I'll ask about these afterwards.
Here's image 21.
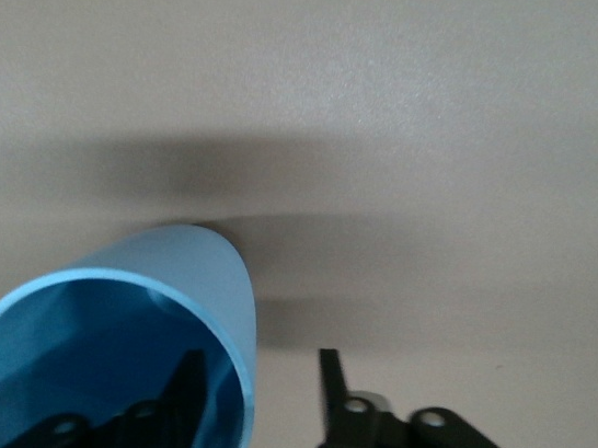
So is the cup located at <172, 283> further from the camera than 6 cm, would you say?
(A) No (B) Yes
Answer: (B)
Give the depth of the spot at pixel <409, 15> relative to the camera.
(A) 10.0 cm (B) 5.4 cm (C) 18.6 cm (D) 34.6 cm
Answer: (C)
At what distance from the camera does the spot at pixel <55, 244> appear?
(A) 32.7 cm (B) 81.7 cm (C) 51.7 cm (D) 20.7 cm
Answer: (D)
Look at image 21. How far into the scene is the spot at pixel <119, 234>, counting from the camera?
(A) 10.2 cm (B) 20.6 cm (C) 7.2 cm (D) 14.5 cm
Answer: (B)
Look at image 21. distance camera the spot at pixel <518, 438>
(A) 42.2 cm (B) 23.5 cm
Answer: (B)
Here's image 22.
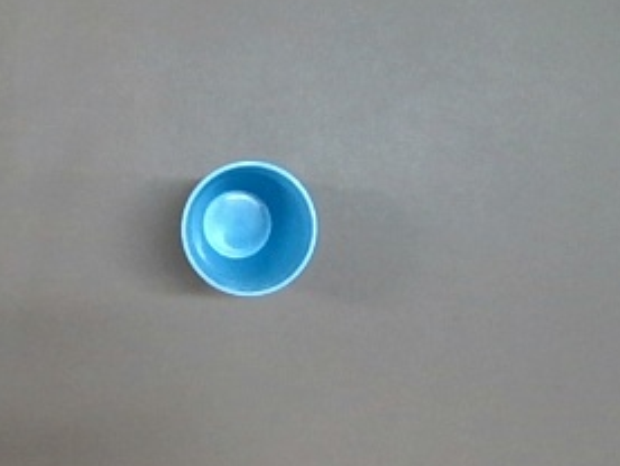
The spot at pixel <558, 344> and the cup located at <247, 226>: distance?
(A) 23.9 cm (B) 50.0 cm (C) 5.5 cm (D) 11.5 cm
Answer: (A)
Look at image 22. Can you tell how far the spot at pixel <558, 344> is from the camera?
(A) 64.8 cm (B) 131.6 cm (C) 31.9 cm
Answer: (A)
